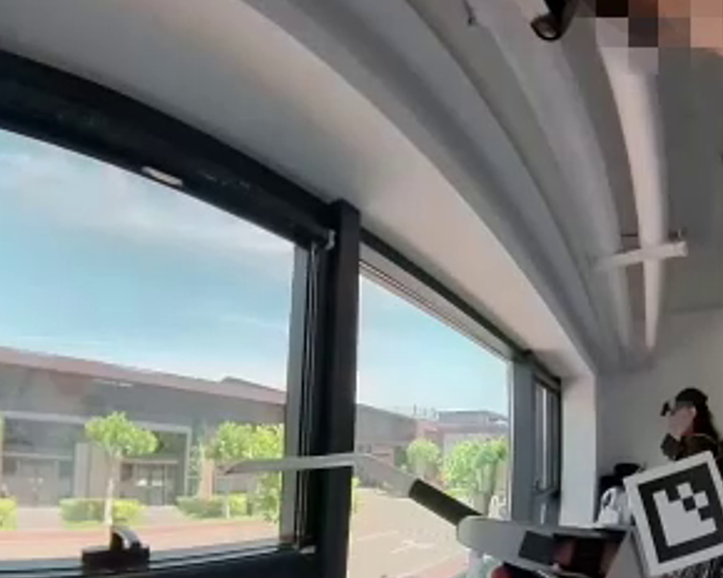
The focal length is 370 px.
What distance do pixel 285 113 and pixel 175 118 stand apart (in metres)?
0.226

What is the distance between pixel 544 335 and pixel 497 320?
1.222 feet

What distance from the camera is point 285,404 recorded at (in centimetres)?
85.1

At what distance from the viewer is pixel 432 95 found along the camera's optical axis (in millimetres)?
1016

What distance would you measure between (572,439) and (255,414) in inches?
110.11

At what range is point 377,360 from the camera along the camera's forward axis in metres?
1.178

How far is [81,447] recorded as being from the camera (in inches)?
19.48

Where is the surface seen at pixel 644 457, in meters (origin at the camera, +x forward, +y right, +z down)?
(2.922, 2.684, 1.338)

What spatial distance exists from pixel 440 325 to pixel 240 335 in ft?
3.179

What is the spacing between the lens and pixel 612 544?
18.5cm

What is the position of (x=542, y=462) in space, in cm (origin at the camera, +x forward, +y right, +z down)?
(237.8, 131.1, 112.8)

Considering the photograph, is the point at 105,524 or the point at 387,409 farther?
the point at 387,409

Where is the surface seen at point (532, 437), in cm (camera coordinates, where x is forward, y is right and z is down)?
(218.2, 109.9, 86.4)

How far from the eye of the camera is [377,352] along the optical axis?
1.188 meters

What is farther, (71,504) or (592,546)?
(71,504)

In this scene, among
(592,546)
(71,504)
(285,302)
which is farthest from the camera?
(285,302)

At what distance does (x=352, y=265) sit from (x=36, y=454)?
0.812 m

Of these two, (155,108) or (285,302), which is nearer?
(155,108)

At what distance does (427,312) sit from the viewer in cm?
151.1

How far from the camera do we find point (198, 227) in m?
0.815

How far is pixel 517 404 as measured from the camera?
86.17 inches

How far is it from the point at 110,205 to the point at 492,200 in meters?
1.035

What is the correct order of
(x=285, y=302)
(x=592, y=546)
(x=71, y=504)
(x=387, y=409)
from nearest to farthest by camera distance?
1. (x=592, y=546)
2. (x=71, y=504)
3. (x=285, y=302)
4. (x=387, y=409)
